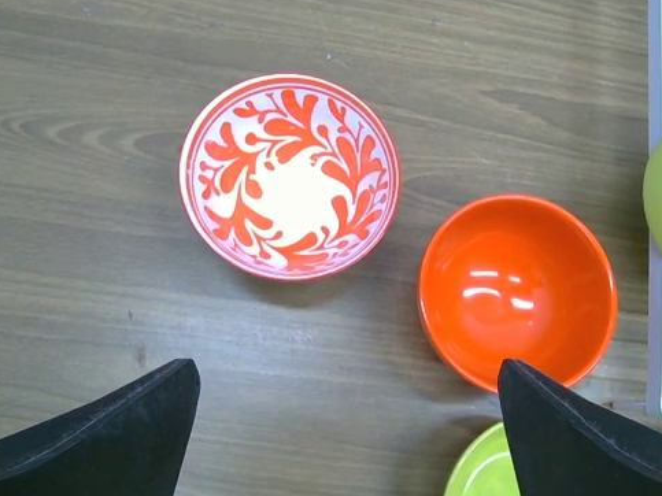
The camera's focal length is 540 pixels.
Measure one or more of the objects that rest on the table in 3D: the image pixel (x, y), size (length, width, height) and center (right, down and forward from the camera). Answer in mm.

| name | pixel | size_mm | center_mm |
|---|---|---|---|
| red and white patterned bowl | [289, 177] | [111, 109, 55] | [-21, -32, 318] |

